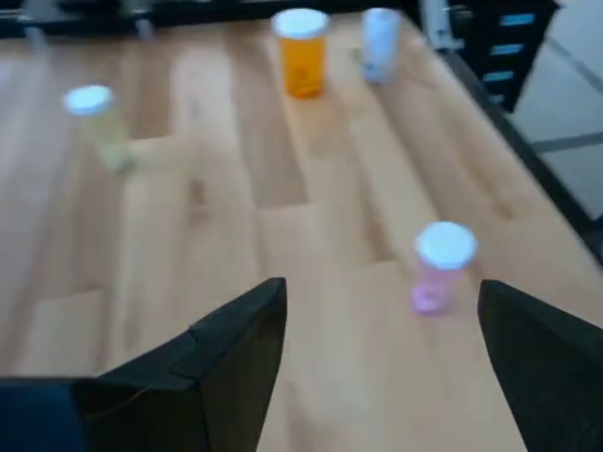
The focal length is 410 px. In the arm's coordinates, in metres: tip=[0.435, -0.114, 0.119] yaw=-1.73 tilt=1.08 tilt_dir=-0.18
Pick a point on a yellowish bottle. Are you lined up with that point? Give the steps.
Yellowish bottle: pixel (89, 100)
Where the gripper would land, going straight down: (365, 436)
Error right in the image ~ -0.186 m
Error up in the image ~ 0.184 m
Image right, in the arm's axes = (cos(yaw), sin(yaw)) = (cos(-1.73), sin(-1.73)) = (-0.159, -0.987)
Image up, in the arm's axes = (-sin(yaw), cos(yaw)) = (0.987, -0.159)
Move = error right * image right + error up * image up = -0.186 * (-0.159, -0.987) + 0.184 * (0.987, -0.159) = (0.211, 0.154) m
Goal = tip + move = (0.435, -0.114) + (0.211, 0.154) = (0.646, 0.040) m
Length of the move = sqrt(0.211**2 + 0.154**2) = 0.261 m
Lined up (within 0.02 m)? 0.261 >= 0.02, so no
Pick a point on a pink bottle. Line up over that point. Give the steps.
Pink bottle: pixel (445, 239)
Where the gripper would land, going straight down: (365, 436)
Error right in the image ~ 0.038 m
Error up in the image ~ 0.077 m
Image right, in the arm's axes = (cos(yaw), sin(yaw)) = (cos(-1.73), sin(-1.73)) = (-0.159, -0.987)
Image up, in the arm's axes = (-sin(yaw), cos(yaw)) = (0.987, -0.159)
Move = error right * image right + error up * image up = 0.038 * (-0.159, -0.987) + 0.077 * (0.987, -0.159) = (0.070, -0.050) m
Goal = tip + move = (0.435, -0.114) + (0.070, -0.050) = (0.505, -0.164) m
Length of the move = sqrt(0.070**2 + (-0.050)**2) = 0.086 m
Lined up before moving (within 0.02 m)? 0.086 >= 0.02, so no
